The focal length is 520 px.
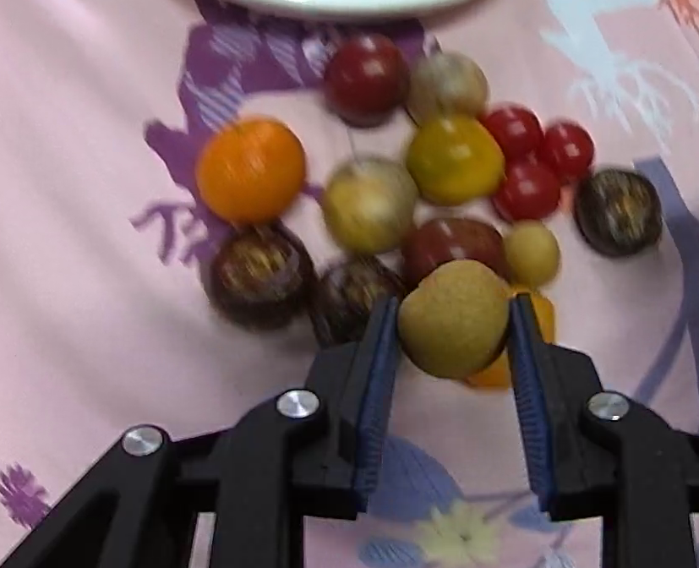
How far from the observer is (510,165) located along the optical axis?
0.224 metres

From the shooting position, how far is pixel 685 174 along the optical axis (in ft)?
0.832

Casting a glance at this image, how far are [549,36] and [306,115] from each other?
16.2 cm

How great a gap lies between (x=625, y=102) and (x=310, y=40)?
0.187 m

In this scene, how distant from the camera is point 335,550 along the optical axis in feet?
0.608

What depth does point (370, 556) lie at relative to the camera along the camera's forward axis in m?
0.186

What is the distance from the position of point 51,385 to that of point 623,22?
38.8 centimetres

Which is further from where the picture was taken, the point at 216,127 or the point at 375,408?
the point at 216,127

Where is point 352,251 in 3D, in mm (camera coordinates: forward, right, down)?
(209, 1, -13)

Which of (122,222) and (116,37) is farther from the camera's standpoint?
(116,37)

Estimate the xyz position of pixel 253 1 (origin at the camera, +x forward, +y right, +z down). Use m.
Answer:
(0.223, -0.052, -0.133)

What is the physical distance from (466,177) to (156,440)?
0.560 ft

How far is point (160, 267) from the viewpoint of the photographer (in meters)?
0.210

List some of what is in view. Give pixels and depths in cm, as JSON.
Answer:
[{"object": "small tan round fruit", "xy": [452, 328], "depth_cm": 10.7}]

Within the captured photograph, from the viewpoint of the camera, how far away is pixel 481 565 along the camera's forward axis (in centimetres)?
18.3

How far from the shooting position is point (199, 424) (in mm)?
195

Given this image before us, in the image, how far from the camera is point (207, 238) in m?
0.216

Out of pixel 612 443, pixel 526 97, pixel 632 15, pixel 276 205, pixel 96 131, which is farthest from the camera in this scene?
pixel 632 15
